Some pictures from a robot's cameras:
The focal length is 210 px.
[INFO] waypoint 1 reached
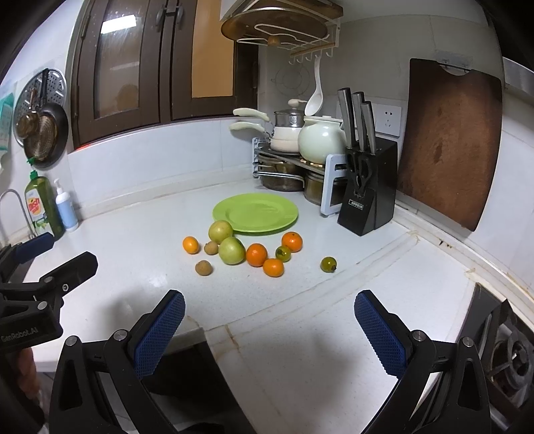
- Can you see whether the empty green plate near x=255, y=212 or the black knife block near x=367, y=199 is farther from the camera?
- The empty green plate
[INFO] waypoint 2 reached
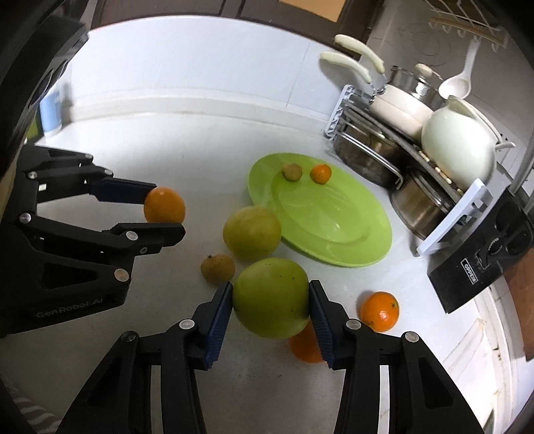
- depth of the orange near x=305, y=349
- 12.7 cm
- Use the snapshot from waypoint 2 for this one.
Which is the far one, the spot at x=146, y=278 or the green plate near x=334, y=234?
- The green plate near x=334, y=234
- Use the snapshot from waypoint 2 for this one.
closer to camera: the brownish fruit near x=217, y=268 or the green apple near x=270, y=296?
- The green apple
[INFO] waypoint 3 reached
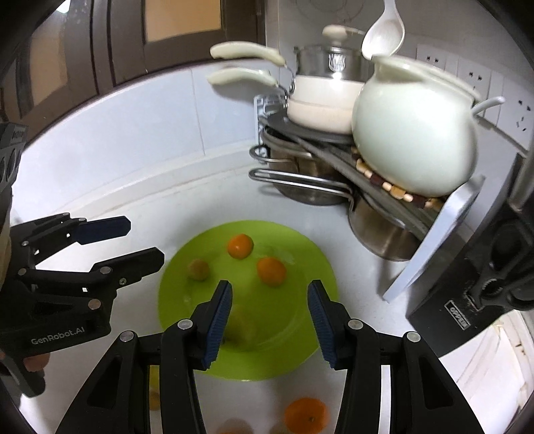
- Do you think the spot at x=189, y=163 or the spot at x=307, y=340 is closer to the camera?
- The spot at x=307, y=340
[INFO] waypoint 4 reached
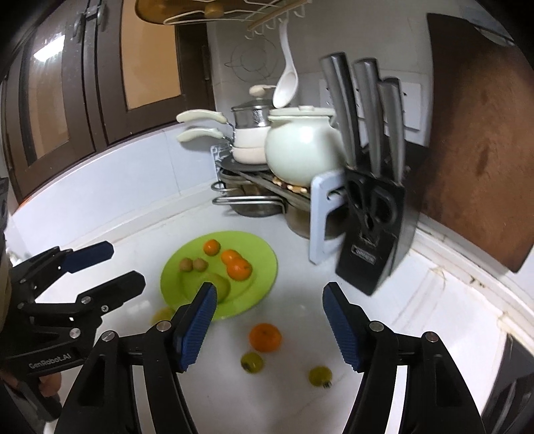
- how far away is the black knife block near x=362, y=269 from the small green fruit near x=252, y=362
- 21.1 cm
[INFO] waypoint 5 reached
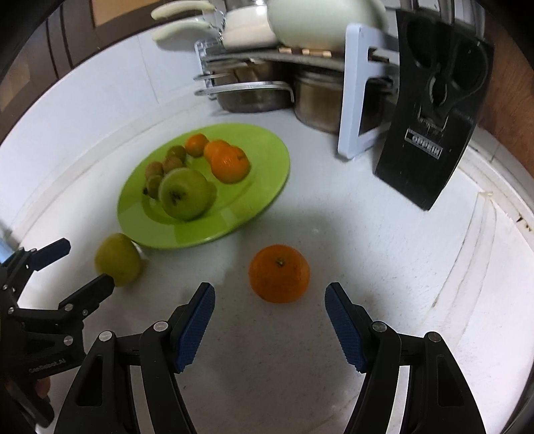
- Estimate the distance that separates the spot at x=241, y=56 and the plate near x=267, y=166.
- 20.9 cm
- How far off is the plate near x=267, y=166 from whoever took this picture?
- 22.1 cm
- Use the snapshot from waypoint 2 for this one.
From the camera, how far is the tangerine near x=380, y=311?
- 16.2 cm
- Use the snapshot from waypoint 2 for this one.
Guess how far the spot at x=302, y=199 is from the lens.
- 28.2 cm
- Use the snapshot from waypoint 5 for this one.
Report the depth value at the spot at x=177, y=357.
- 5.9 cm
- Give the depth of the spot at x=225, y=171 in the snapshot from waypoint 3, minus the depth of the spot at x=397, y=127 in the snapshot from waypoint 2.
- 14.2 cm
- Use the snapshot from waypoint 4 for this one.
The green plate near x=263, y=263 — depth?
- 37.2 cm
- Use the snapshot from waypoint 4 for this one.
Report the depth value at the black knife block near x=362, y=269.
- 29.9 cm
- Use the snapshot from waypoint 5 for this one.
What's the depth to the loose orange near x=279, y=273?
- 12.8 cm
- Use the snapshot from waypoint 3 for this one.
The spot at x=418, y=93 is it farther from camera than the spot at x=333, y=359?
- Yep
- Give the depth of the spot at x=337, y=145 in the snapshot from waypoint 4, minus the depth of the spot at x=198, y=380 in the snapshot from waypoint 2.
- 17.1 cm
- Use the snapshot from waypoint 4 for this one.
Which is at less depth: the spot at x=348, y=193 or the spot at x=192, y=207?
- The spot at x=348, y=193
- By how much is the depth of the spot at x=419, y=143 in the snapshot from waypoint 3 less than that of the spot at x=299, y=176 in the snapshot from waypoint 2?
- 16.2 cm
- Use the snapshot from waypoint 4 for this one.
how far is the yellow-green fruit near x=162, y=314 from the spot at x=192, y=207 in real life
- 41.1 cm
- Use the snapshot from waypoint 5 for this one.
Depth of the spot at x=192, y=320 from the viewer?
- 8.0 cm
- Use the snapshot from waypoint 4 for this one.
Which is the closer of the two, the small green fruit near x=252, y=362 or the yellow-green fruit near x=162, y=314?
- The small green fruit
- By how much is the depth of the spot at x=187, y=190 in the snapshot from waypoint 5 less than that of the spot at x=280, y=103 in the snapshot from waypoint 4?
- 20.7 cm
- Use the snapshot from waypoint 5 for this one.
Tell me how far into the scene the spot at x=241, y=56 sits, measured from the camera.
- 23.9 cm
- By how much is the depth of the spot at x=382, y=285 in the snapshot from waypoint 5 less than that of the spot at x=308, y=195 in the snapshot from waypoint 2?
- 14.6 cm
